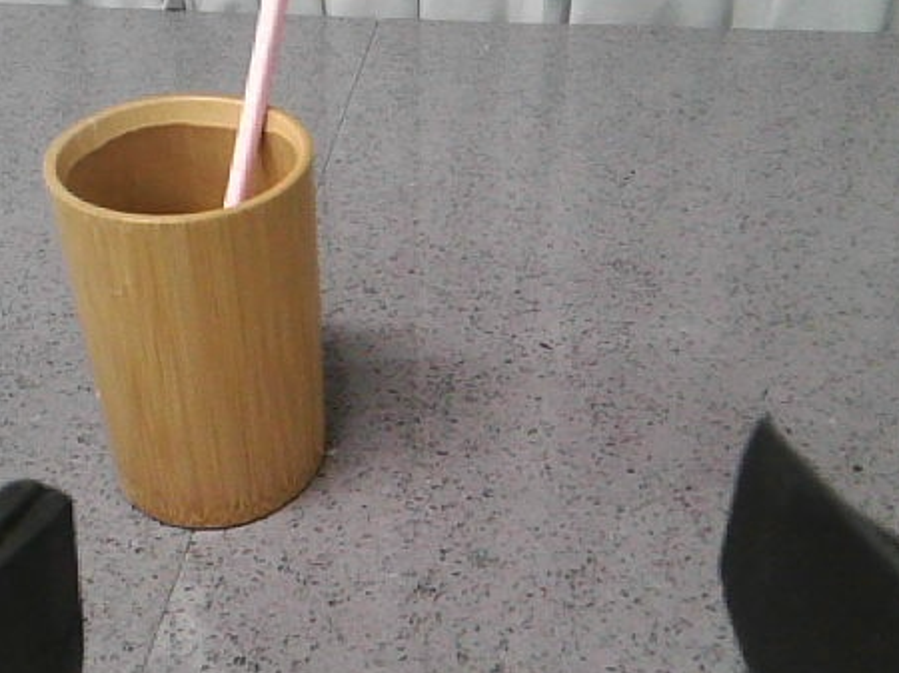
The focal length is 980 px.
The span of the tan bamboo cylinder at <196, 296> from edge to edge is 3.0 inches.
The span of the tan bamboo cylinder at <196, 296> along its longest direction is 5.9 inches.
